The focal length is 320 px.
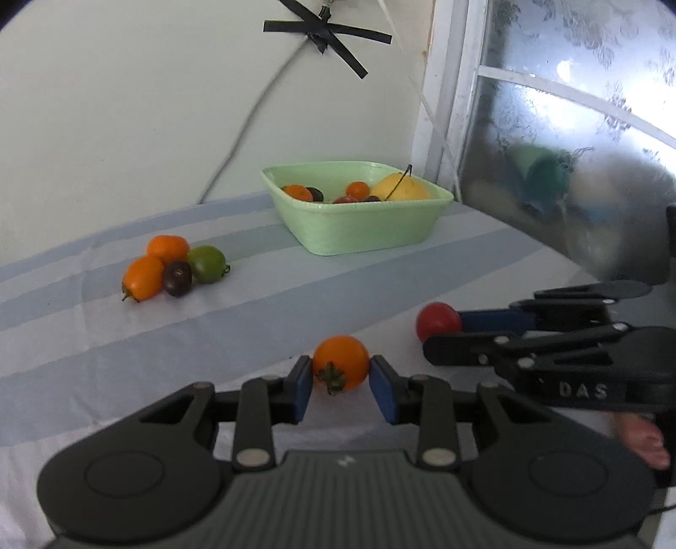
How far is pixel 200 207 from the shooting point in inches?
14.70

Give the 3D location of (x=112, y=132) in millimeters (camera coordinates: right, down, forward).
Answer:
(-280, -190, 263)

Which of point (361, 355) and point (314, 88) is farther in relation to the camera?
point (314, 88)

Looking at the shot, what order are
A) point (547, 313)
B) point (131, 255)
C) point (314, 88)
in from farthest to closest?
point (314, 88)
point (131, 255)
point (547, 313)

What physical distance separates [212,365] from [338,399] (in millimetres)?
73

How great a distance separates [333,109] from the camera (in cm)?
43.7

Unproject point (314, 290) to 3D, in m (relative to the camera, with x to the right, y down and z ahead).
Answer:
(-0.024, -0.001, 0.233)

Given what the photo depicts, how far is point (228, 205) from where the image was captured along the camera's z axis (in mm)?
378

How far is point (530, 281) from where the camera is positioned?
0.282 metres

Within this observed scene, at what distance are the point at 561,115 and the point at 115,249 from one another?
0.655 meters

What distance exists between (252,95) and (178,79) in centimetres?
10.7

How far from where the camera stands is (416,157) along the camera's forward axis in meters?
0.584

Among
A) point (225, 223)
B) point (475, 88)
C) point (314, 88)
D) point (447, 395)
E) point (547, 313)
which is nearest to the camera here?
point (447, 395)

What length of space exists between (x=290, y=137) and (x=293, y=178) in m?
0.112

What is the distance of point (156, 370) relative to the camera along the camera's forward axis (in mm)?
154

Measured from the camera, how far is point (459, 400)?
9.2cm

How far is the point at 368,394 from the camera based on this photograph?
16.3 cm

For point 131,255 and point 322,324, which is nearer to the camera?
point 322,324

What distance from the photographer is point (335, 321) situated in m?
0.208

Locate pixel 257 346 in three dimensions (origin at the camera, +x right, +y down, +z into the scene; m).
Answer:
(-0.053, 0.033, 0.182)

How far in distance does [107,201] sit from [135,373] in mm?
288

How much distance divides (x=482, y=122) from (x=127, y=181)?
592 millimetres

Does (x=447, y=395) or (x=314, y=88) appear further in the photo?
(x=314, y=88)
